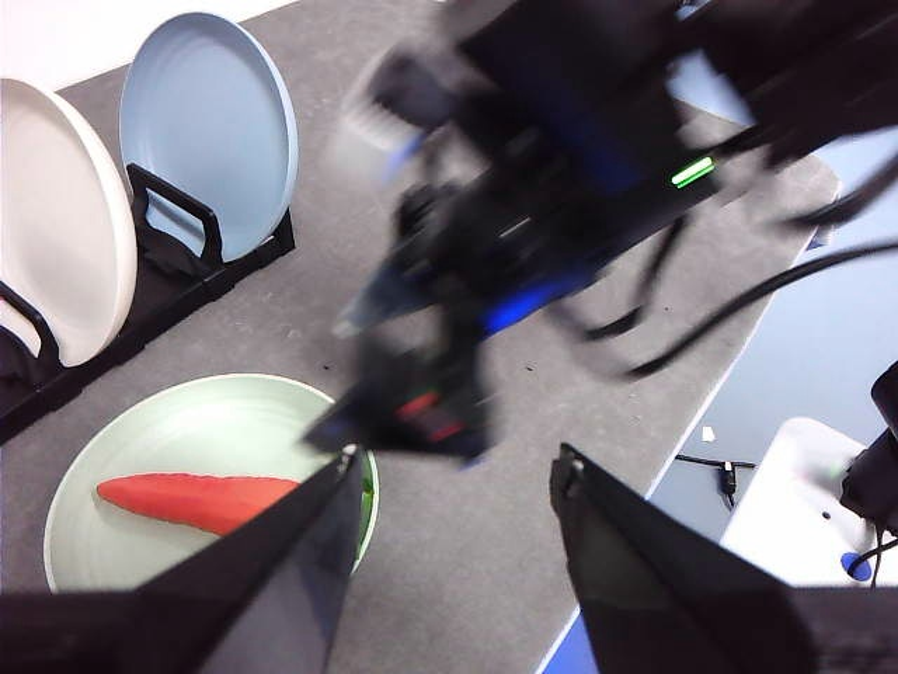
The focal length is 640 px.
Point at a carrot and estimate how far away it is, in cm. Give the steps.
Position in the image: (197, 497)
Endpoints: (195, 527), (198, 475)
Apparent size = sqrt((198 - 195)**2 + (527 - 475)**2) = 52 px
Physical size ~ 3.2 cm
Distance = focal length * physical size / apparent size = 640 * 3.2 / 52 = 39.4 cm
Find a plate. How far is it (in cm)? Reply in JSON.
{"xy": [211, 423], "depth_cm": 45.5}
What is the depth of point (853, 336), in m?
1.510
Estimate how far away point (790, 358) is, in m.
1.458
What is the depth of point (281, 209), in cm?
49.9
